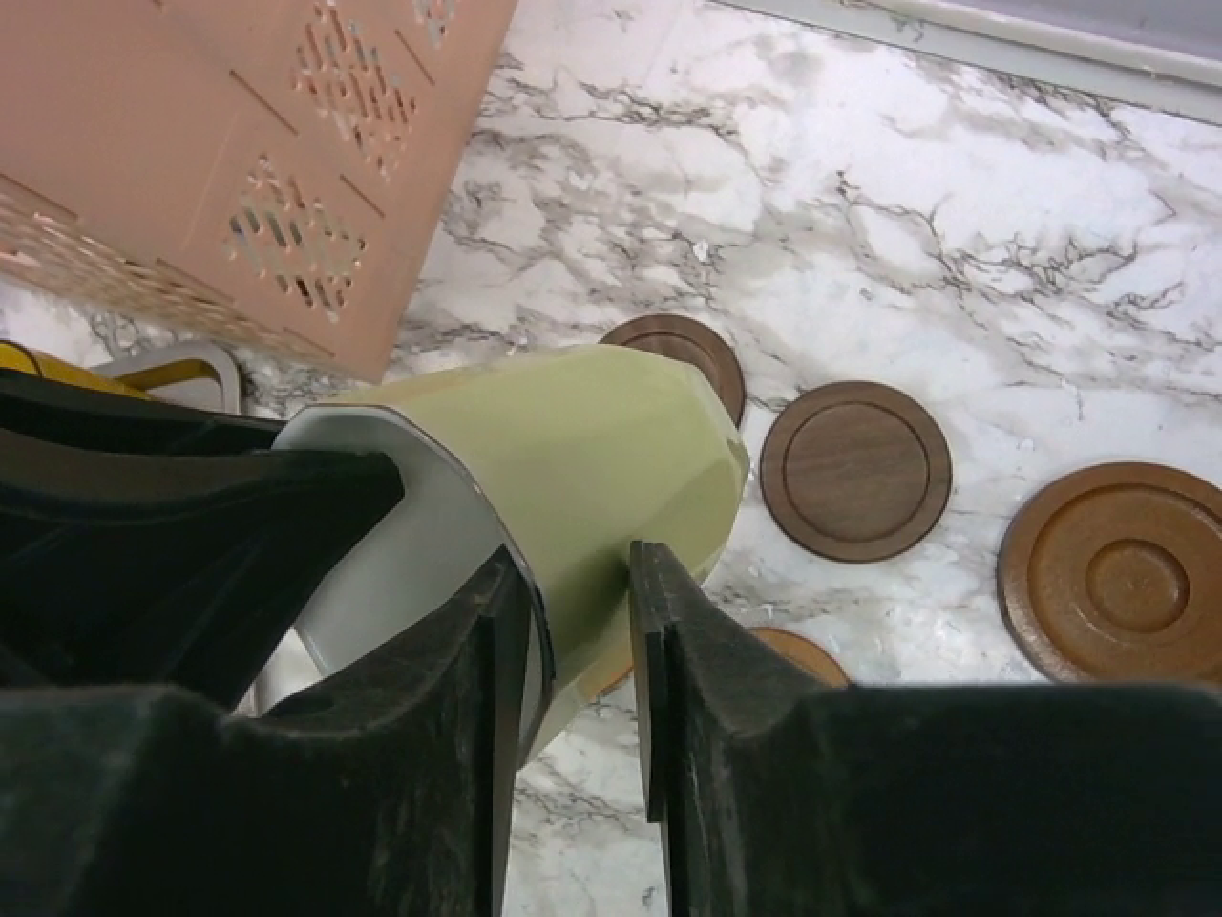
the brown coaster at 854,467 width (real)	0.089m
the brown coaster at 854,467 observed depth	0.366m
